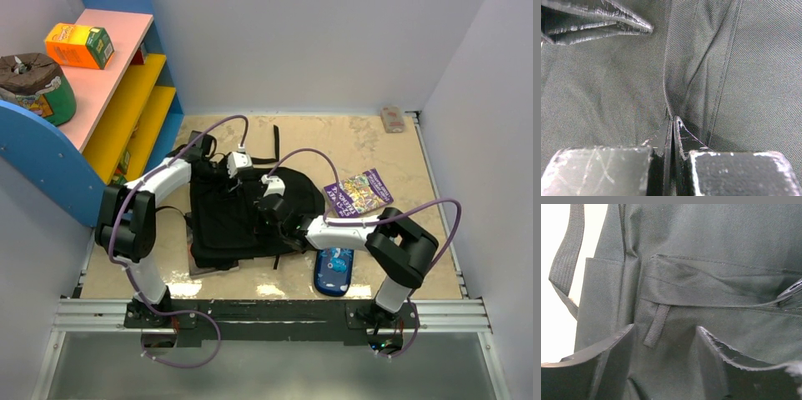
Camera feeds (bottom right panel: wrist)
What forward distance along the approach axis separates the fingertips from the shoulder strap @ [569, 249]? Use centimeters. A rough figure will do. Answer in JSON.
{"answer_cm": 10}

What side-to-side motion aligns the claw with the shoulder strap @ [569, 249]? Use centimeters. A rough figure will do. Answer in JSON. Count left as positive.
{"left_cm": 12}

